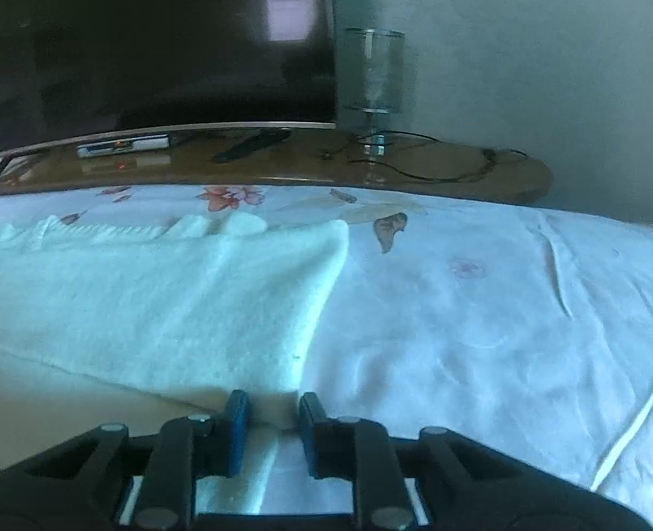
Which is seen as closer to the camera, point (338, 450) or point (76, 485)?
point (76, 485)

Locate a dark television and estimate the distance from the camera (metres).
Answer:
[147,38], 0.712 metres

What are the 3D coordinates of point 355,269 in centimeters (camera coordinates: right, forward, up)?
(1.8, 25.0, -0.2)

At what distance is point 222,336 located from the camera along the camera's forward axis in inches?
7.42

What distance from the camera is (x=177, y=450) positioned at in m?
0.072

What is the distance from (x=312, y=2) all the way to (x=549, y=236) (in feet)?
2.040

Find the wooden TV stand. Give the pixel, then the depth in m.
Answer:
(447, 172), 0.742 m

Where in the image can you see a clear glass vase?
(375, 75)

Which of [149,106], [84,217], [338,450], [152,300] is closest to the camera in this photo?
[338,450]

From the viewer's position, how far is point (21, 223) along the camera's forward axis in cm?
32.2

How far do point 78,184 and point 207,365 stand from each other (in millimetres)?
821

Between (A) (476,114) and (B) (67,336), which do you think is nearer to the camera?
(B) (67,336)

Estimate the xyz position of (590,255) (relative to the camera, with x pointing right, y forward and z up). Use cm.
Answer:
(23.0, 28.9, 1.5)

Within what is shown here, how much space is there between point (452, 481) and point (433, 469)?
10 millimetres

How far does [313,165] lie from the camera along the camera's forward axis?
2.428 ft

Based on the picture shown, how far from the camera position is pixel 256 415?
0.147 m

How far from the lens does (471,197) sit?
65.5 cm

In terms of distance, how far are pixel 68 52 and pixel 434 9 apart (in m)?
0.895

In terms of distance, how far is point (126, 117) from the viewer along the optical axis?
0.813m

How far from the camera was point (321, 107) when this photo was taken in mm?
764

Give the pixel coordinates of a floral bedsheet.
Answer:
[474,322]
